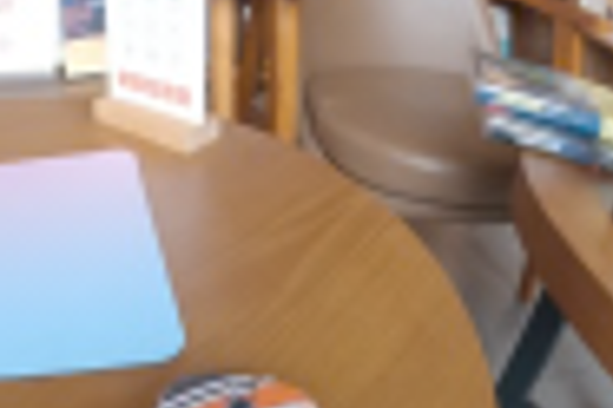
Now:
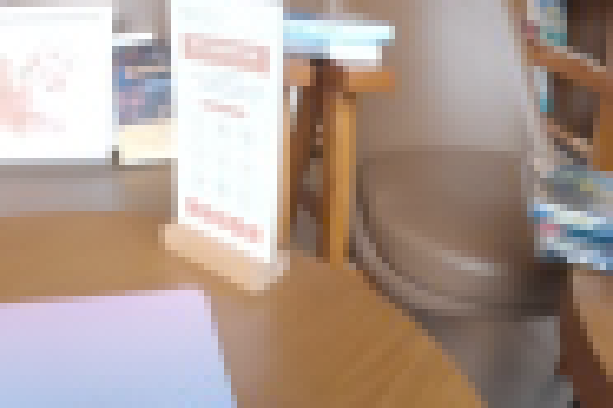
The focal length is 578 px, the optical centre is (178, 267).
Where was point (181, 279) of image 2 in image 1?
[110, 144]
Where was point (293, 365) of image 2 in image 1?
[222, 213]
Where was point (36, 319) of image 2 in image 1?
out of view
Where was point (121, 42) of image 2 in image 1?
out of view
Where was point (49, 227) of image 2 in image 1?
out of view
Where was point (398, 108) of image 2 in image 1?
[347, 26]
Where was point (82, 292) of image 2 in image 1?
[10, 159]
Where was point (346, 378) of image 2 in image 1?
[278, 225]
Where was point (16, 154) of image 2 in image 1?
out of view
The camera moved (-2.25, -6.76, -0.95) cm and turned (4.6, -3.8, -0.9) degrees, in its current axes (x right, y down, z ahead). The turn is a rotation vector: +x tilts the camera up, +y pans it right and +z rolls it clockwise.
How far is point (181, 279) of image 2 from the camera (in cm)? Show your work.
Match in image 1: (110, 144)
Lens distortion: small
Without the rotation = (110, 144) rotated by (-4.6, 3.8, 0.9) degrees = (151, 192)
Parallax in y = 192 - 279 = -87 px
Pixels from centre = 192 - 267 = -75 px
Depth = (focal length · move down - pixels from centre · move ahead) / parallax = (578 · (-6.76) - (-75) · (-0.95)) / (-87) = (-3907.28 - 71.25) / (-87) = -3978.53 / (-87) = 45.7 cm
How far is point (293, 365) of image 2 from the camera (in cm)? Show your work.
Match in image 1: (222, 213)
Lens distortion: small
Without the rotation = (222, 213) rotated by (-4.6, 3.8, 0.9) degrees = (261, 260)
Parallax in y = 260 - 365 = -105 px
Pixels from centre = 260 - 267 = -7 px
Depth = (focal length · move down - pixels from centre · move ahead) / parallax = (578 · (-6.76) - (-7) · (-0.95)) / (-105) = (-3907.28 - 6.65) / (-105) = -3913.93 / (-105) = 37.3 cm
